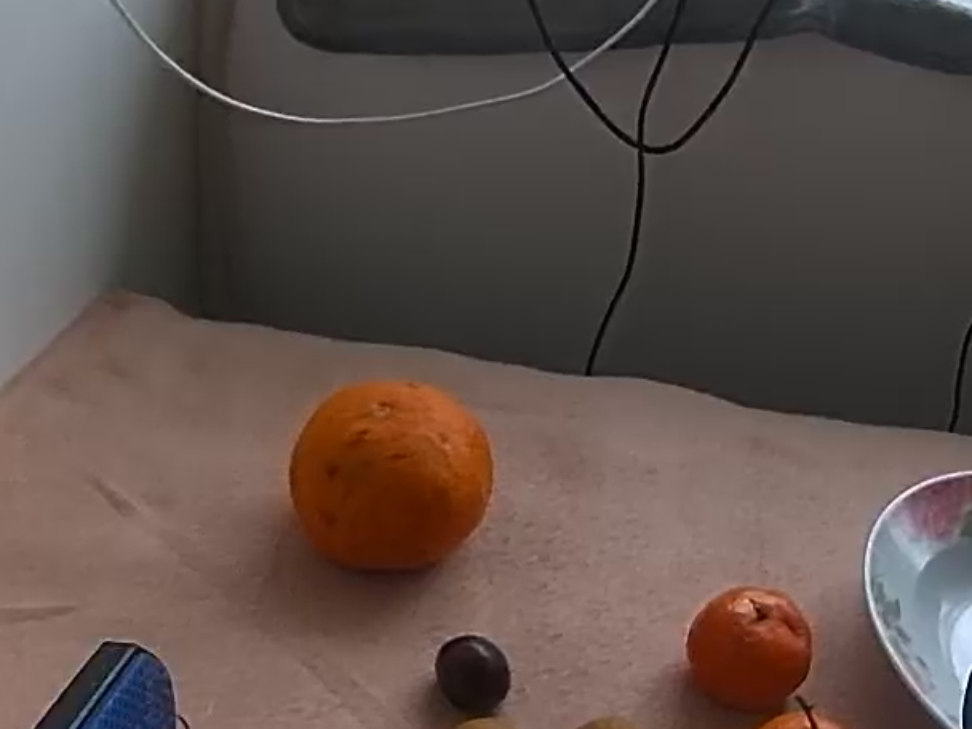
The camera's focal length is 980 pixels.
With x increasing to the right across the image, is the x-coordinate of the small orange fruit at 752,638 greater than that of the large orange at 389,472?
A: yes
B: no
A: yes
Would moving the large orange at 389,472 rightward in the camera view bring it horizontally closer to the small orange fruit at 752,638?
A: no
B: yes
B: yes
